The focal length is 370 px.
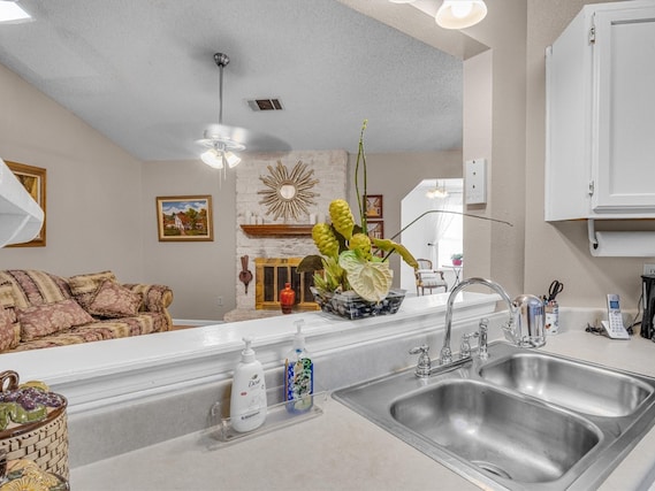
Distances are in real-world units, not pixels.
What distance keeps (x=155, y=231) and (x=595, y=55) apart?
18.0 feet

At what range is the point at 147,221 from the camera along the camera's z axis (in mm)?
5496

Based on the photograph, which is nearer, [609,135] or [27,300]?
[609,135]

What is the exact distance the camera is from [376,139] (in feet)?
15.7

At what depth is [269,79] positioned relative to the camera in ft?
11.9

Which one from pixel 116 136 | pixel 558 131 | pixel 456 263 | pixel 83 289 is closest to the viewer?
pixel 558 131

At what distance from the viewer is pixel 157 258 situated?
5.49 m

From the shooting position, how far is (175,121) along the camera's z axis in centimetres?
448

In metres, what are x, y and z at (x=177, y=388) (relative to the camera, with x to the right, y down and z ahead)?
(-0.32, 0.31, 0.79)

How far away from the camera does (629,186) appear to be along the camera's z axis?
138 centimetres

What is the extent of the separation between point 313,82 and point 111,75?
6.76 feet

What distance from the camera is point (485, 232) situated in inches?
66.0

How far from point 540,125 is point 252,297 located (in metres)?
4.29

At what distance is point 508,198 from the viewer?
168 cm

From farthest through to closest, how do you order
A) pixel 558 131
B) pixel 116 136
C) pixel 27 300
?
pixel 116 136 > pixel 27 300 > pixel 558 131

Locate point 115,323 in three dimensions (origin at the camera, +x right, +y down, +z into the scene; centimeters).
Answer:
(-191, 71, 333)

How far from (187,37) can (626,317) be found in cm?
367

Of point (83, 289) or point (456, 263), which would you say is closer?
point (83, 289)

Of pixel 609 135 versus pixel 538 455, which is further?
pixel 609 135

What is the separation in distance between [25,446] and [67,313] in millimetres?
3237

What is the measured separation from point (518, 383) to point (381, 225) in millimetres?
3948

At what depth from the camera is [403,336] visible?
1.16 metres

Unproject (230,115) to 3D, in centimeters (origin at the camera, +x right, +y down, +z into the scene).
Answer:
(-113, -152, 428)
